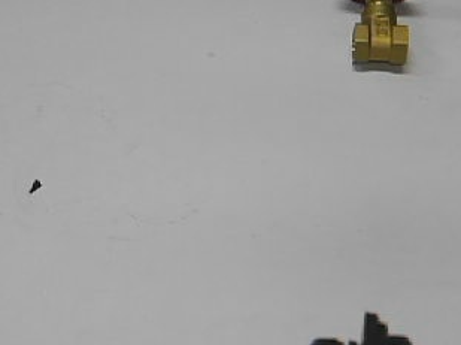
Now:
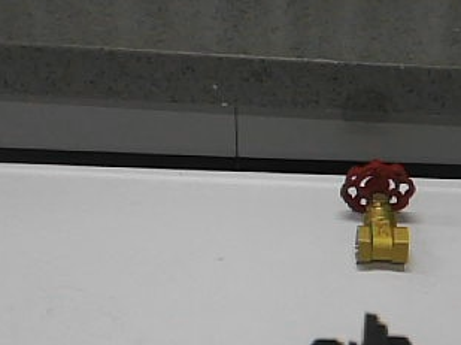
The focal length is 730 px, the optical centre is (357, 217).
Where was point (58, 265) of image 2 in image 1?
[44, 57]
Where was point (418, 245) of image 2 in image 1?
[419, 42]
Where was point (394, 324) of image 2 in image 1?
[388, 132]
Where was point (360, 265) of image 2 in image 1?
[356, 65]
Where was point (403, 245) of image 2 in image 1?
[402, 46]
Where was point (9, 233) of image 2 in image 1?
out of view
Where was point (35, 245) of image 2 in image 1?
[17, 34]
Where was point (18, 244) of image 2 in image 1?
out of view
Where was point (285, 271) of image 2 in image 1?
[279, 69]
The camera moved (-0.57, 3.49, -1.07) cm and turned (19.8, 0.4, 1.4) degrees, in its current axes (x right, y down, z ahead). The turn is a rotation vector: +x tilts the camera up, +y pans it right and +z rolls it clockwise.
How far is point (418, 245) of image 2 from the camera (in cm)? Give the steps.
Same point in image 1: (419, 42)
Lens distortion: small
Without the rotation = (419, 42) rotated by (-19.8, -0.4, -1.4) degrees = (411, 296)
Parallax in y = 296 - 245 = 51 px
Pixels from centre = 296 - 217 = 79 px
Depth = (focal length × move down - pixels from centre × move ahead) / parallax = (730 × 3.49 - 79 × (-1.07)) / 51 = (2547.7 - (-84.53)) / 51 = 2632.23 / 51 = 51.6 cm
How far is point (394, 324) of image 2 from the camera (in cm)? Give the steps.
Same point in image 1: (388, 132)
Lens distortion: small
Without the rotation = (388, 132) rotated by (-19.8, -0.4, -1.4) degrees = (384, 387)
Parallax in y = 387 - 324 = 63 px
Pixels from centre = 387 - 217 = 170 px
Depth = (focal length × move down - pixels from centre × move ahead) / parallax = (730 × 3.49 - 170 × (-1.07)) / 63 = (2547.7 - (-181.9)) / 63 = 2729.6 / 63 = 43.3 cm
